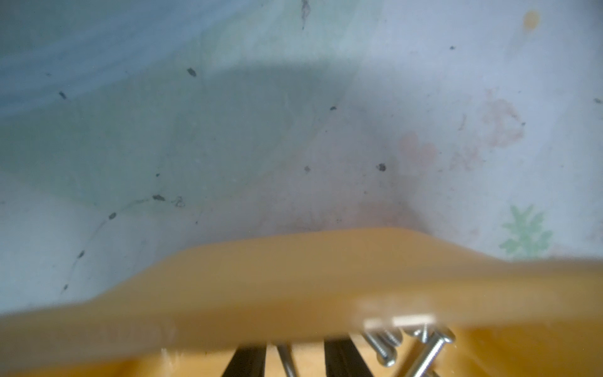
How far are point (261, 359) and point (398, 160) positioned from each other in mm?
88

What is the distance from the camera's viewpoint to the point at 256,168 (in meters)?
0.083

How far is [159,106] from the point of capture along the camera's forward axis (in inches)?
3.08

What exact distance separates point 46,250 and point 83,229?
1.9cm

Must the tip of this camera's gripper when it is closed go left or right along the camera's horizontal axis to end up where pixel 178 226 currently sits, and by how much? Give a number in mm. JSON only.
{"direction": "left", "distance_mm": 48}

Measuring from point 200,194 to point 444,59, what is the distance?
103mm

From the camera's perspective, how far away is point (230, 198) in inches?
3.33

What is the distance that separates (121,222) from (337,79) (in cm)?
10.0

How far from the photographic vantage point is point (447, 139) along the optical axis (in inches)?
3.21

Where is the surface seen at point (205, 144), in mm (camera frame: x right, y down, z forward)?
(-34, -21, 81)

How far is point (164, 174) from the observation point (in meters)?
0.082

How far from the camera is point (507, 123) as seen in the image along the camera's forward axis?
0.081 metres

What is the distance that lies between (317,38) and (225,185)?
6.0 cm

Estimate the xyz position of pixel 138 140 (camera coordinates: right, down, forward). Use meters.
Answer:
(-0.059, -0.022, 0.080)

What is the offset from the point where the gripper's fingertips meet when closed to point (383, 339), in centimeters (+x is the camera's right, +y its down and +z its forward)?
(3.9, 0.6, -0.3)

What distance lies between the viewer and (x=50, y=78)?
7.6 centimetres

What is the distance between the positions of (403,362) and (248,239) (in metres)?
0.088

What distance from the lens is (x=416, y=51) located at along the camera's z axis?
76 millimetres

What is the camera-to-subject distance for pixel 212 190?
0.275 ft

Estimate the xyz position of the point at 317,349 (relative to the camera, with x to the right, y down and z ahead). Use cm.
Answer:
(1.0, 6.2, 9.4)

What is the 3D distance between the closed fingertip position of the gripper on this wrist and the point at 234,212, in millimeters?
53
